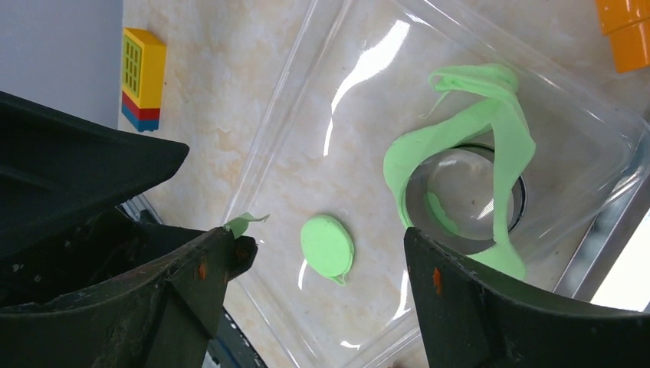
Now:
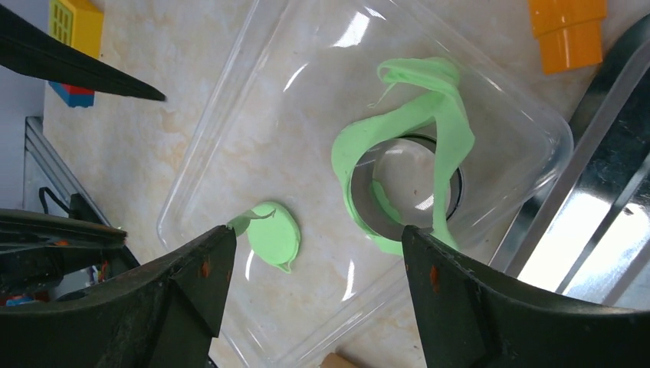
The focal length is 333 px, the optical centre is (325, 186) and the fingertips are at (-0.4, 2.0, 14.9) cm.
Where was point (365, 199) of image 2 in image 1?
[420, 211]
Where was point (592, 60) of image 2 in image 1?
out of view
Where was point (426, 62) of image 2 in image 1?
[480, 68]
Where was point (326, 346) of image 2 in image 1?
[384, 360]
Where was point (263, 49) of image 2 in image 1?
[312, 67]
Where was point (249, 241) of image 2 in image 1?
[303, 253]
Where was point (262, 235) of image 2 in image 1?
[315, 247]
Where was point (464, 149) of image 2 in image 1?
[525, 157]
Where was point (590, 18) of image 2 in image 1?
out of view
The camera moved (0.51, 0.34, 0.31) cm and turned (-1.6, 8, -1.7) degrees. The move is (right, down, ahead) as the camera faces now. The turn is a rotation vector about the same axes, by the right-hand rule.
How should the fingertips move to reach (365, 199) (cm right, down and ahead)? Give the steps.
In image 1: (420, 211)
Lens distortion: small
Corrected for the turn = (420, 211) rotated by (1.6, -8, 1.7) degrees = (371, 203)
Shift in x = 371 − 365 = 6 px, too small to triangulate
Estimated depth ≈ 25.0 cm
Right of the camera = (x − centre x) × depth / focal length = (365 − 325) × 25.0 / 333 = 3.0 cm
Down from the camera = (y − centre y) × depth / focal length = (199 − 186) × 25.0 / 333 = 1.0 cm
Offset = (right, down, depth) − fingertips = (3.0, 1.0, 25.0) − (-0.4, 2.0, 14.9) = (3.4, -1.0, 10.1) cm
Would closing now pinch that exact spot? no
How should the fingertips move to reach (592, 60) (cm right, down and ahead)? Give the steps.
In image 1: out of view, so can't triangulate
Estimated depth ≈ 16.2 cm
Right of the camera ≈ 13.2 cm
Down from the camera ≈ -6.2 cm
Offset = (right, down, depth) − fingertips = (13.2, -6.2, 16.2) − (-0.4, 2.0, 14.9) = (13.6, -8.2, 1.3) cm
Would closing now pinch that exact spot? no
